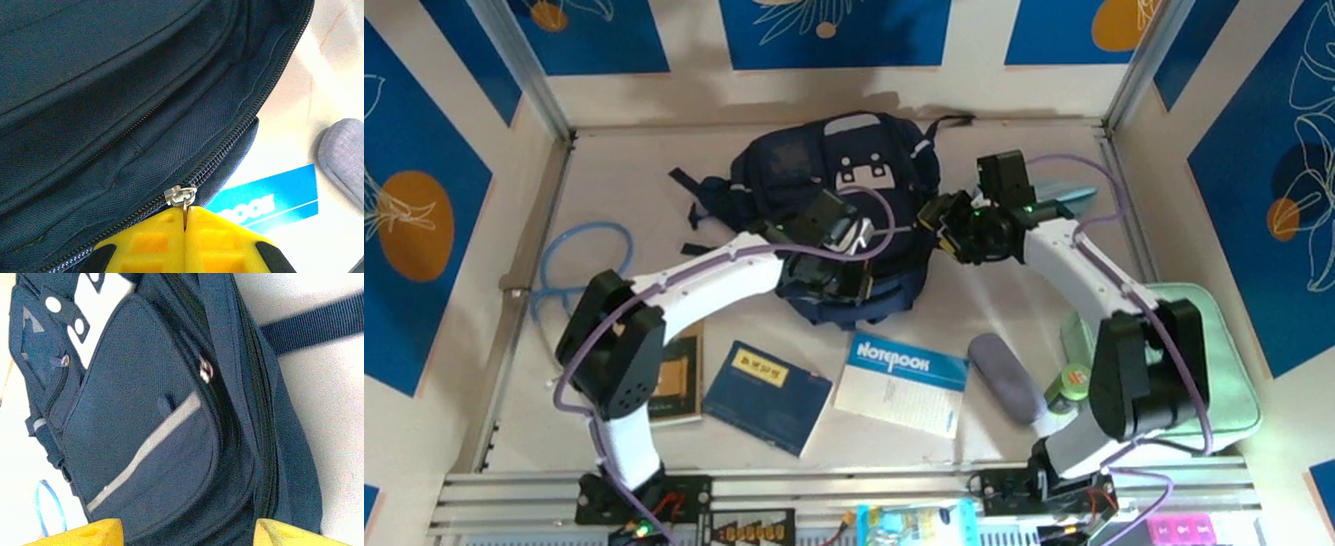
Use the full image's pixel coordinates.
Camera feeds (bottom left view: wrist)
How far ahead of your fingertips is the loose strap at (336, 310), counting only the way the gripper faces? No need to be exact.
Approx. 11 centimetres.
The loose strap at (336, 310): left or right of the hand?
Right.
